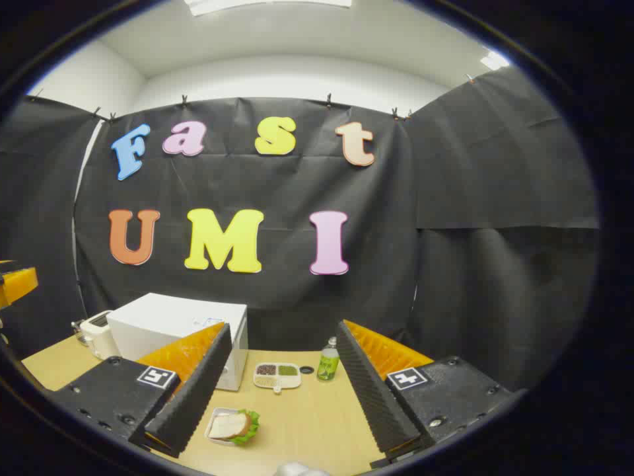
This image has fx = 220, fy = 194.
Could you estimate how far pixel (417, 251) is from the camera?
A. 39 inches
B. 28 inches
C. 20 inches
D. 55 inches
A
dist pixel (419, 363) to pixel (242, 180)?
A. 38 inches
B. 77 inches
A
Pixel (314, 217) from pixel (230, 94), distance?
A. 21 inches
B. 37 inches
B
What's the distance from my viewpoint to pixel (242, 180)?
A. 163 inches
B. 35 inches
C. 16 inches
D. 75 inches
B
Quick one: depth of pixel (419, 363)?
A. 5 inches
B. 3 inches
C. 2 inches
B
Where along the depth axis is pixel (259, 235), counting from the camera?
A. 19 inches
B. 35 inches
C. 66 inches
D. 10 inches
B
